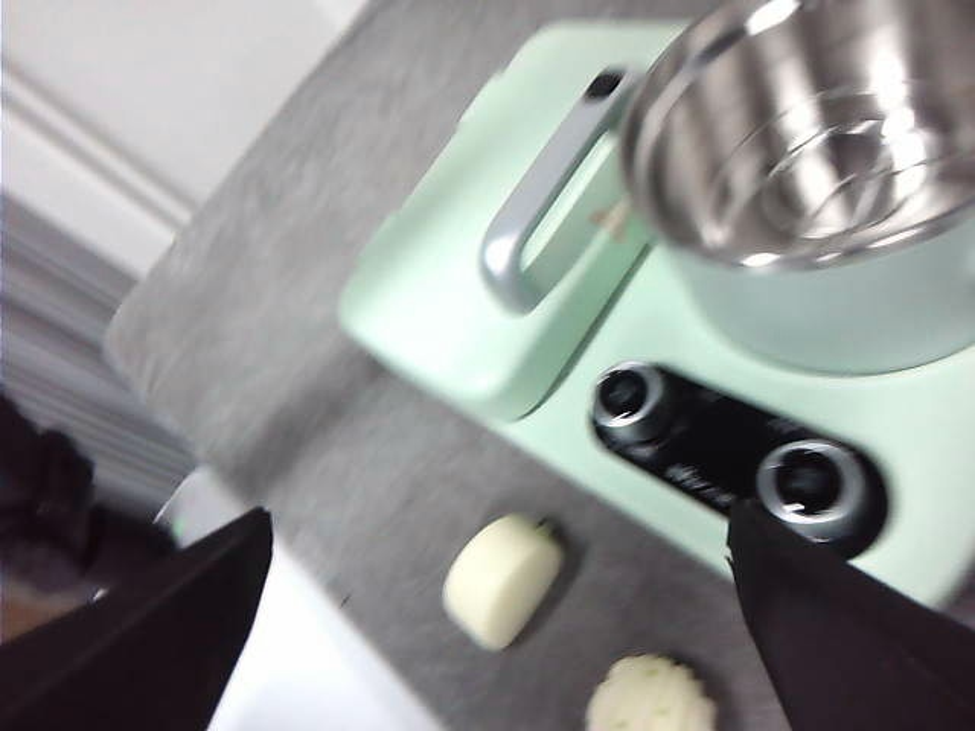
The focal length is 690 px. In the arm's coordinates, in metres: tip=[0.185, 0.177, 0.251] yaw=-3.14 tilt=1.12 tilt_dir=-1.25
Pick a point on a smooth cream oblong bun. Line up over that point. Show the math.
Smooth cream oblong bun: at (498, 579)
Where the gripper would land: below the image
Error right in the image ~ -0.116 m
Error up in the image ~ 0.070 m
Image right, in the arm's axes = (cos(yaw), sin(yaw)) = (cos(-3.14), sin(-3.14)) = (-1.000, -0.002)
Image up, in the arm's axes = (-sin(yaw), cos(yaw)) = (0.002, -1.000)
Move = error right * image right + error up * image up = -0.116 * (-1.000, -0.002) + 0.070 * (0.002, -1.000) = (0.116, -0.070) m
Target = tip + move = (0.185, 0.177) + (0.116, -0.070) = (0.301, 0.107) m
Length of the move = sqrt(0.116**2 + (-0.070)**2) = 0.135 m
Lined up to begin with (within 0.02 m)? 0.135 >= 0.02, so no
